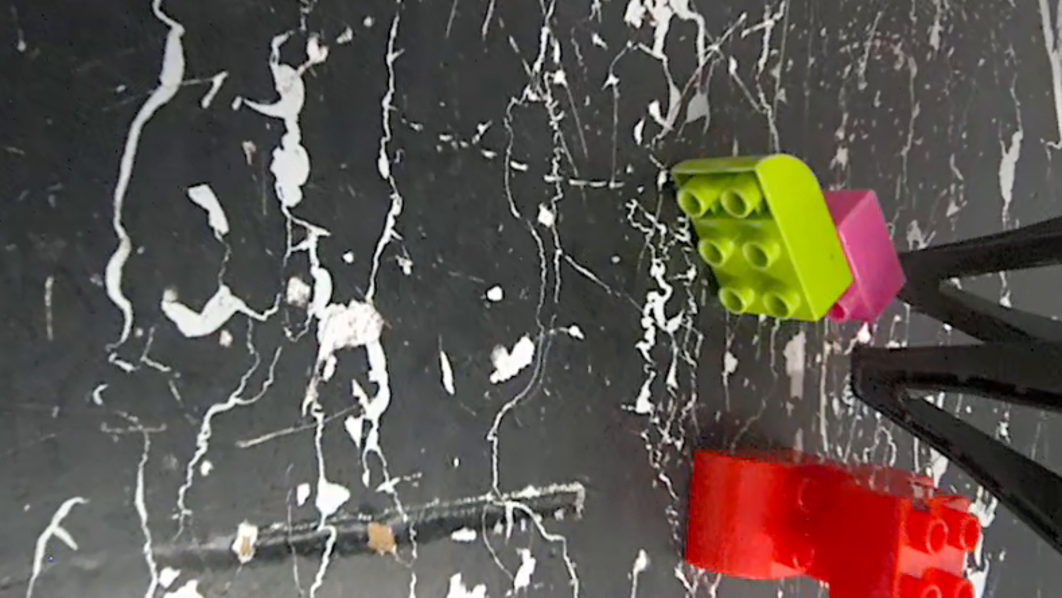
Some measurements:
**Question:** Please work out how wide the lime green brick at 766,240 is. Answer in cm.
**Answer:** 3.5 centimetres.

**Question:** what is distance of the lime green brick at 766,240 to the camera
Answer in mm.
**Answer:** 246 millimetres.

